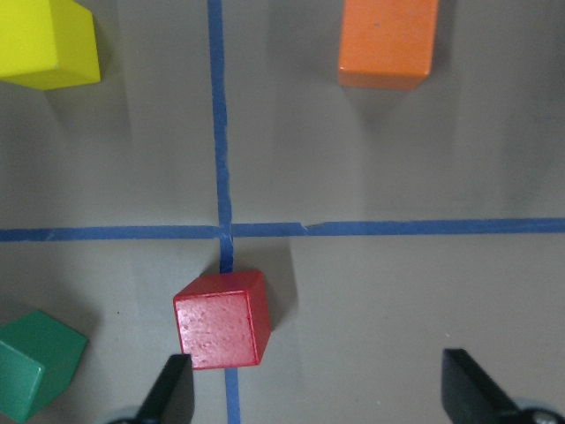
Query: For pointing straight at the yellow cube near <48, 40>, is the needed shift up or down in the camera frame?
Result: Up
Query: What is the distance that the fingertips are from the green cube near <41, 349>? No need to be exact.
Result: 9 inches
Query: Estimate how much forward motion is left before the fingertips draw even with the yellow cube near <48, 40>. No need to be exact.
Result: 4 inches
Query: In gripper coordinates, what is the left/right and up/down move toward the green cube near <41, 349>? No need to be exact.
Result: 7 inches left and 2 inches down
